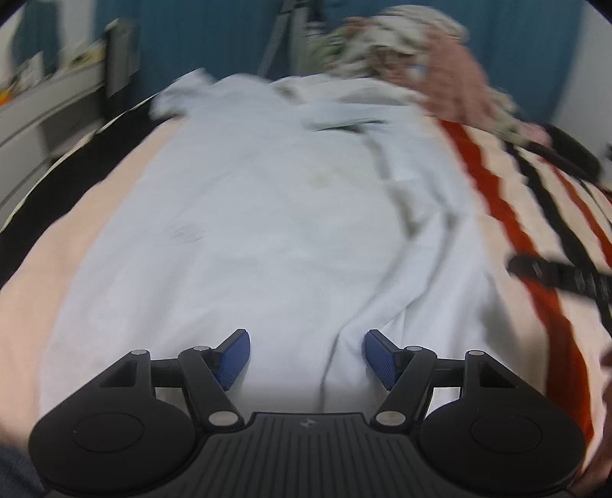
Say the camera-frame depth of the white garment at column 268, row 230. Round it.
23cm

